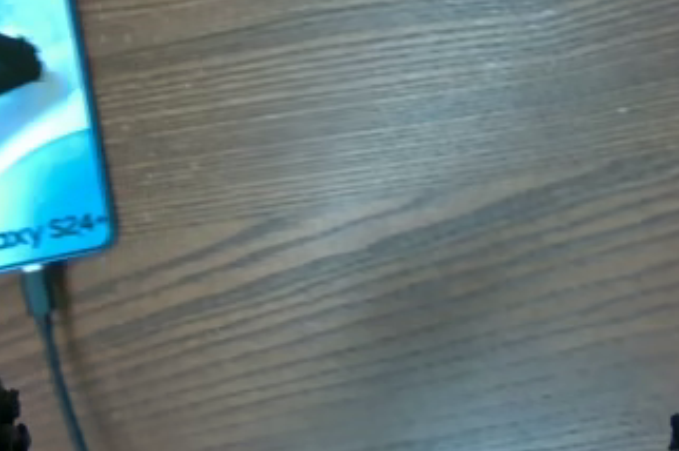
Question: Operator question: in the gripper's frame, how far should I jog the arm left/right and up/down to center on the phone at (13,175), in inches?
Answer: You'd move 6.4 inches to the left and 2.6 inches down.

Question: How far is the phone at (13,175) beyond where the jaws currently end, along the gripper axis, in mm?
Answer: Close to 210 millimeters.

